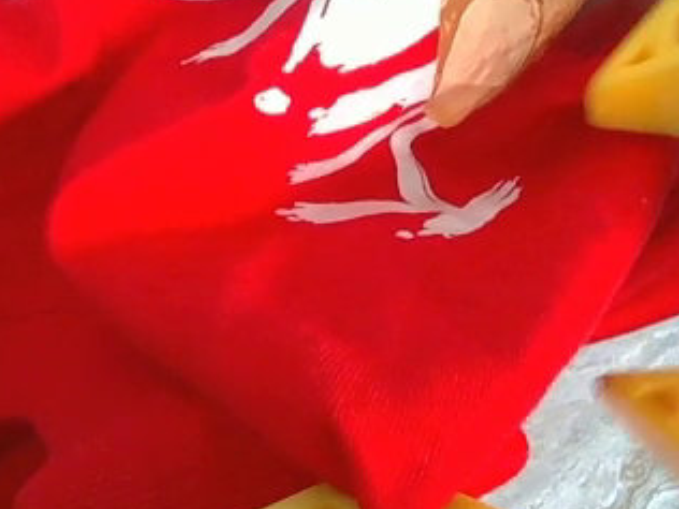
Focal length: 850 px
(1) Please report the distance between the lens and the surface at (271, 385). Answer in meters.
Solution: 0.102 m
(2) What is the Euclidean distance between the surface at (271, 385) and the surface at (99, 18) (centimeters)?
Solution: 9.9 cm
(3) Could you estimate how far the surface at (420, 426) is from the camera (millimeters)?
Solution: 90 mm
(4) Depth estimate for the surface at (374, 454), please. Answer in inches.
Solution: 3.3 in
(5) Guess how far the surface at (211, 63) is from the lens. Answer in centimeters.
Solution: 15.5 cm
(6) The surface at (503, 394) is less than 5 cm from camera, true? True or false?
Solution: false
